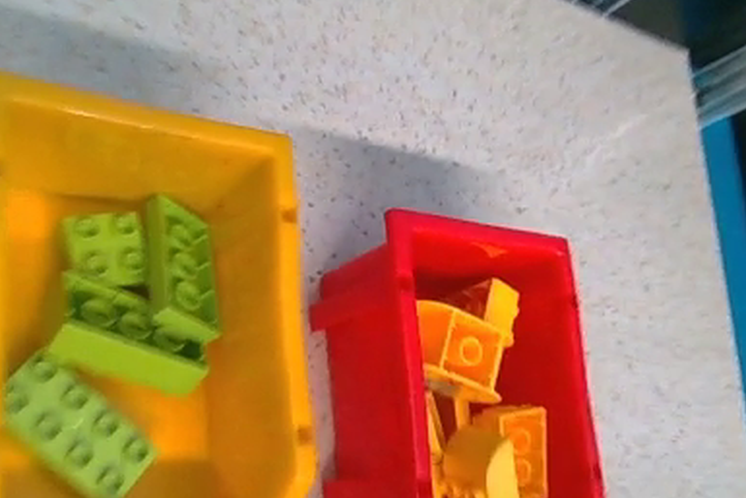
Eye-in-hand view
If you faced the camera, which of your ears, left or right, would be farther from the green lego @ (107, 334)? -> left
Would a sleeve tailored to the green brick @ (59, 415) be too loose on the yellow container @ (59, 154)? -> no
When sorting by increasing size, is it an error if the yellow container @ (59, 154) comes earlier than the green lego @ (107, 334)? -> yes
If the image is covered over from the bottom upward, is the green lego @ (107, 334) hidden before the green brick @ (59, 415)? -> no
